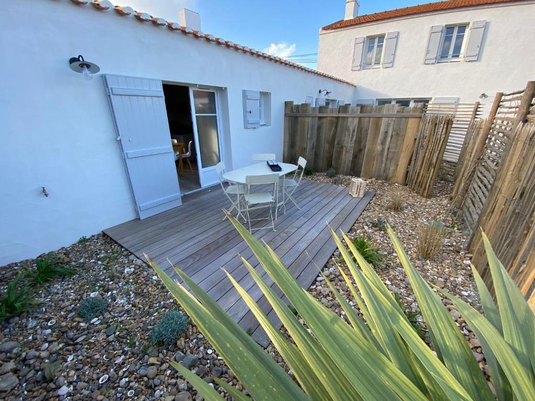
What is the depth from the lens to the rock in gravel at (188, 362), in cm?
152.3
